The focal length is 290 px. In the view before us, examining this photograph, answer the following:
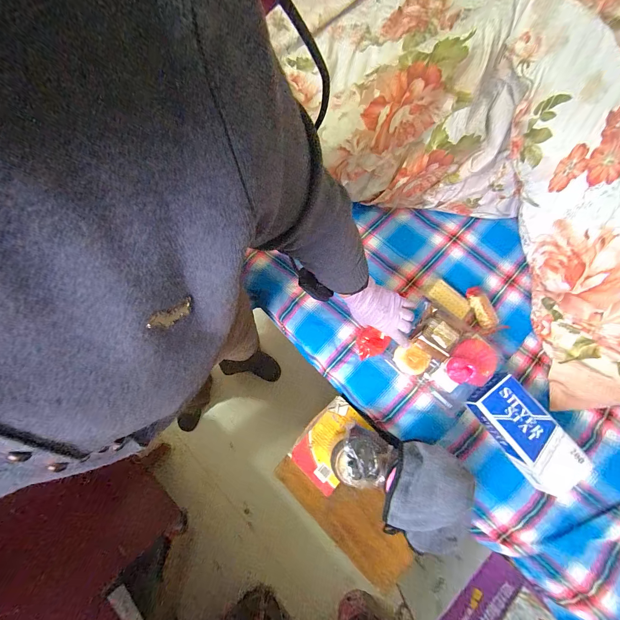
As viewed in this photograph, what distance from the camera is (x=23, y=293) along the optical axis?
4.99 inches

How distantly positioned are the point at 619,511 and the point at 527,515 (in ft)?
0.483

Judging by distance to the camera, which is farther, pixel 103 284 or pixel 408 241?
pixel 408 241

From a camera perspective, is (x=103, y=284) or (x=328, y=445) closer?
(x=103, y=284)

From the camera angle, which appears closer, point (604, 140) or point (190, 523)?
point (604, 140)

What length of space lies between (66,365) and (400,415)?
1.915 ft

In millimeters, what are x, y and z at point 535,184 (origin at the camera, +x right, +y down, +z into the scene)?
(375, -209, 484)

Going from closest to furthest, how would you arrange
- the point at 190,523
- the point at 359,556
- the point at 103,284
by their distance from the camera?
the point at 103,284 < the point at 359,556 < the point at 190,523

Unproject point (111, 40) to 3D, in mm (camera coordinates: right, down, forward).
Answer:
(-64, -86, 93)

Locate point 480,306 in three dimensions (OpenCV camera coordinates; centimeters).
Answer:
(35.8, -0.7, 61.1)

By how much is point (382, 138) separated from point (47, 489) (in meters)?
1.093

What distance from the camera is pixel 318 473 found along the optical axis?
66.8 cm

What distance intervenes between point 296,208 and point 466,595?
0.915 metres

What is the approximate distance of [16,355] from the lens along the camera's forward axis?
143mm

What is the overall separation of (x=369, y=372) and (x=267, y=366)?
62.1cm

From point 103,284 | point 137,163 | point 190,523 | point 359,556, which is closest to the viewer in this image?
point 137,163

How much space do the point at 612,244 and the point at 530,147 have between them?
0.648ft

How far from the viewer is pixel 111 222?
123 millimetres

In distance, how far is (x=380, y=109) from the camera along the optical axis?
1.608 feet

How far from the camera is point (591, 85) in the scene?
0.417 m

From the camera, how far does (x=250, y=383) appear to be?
1147mm

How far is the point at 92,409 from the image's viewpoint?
0.599 feet

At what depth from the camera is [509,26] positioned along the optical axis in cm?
44.8
